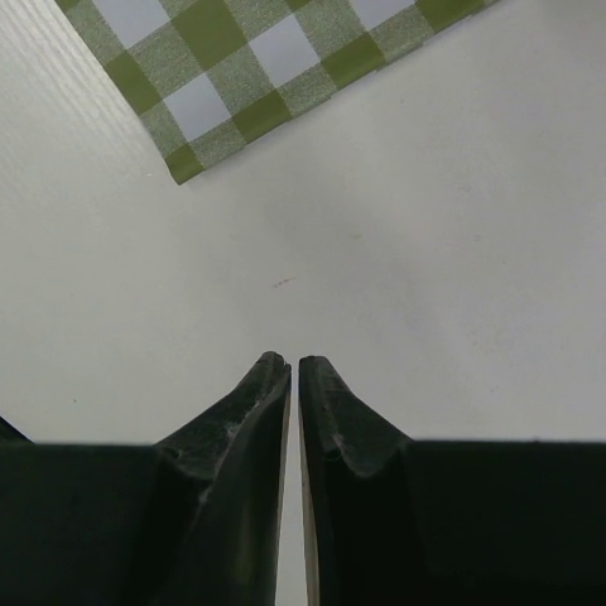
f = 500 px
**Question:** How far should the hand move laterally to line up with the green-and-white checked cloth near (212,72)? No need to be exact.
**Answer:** Left 4 centimeters.

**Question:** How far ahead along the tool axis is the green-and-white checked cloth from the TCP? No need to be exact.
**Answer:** 15 centimeters.

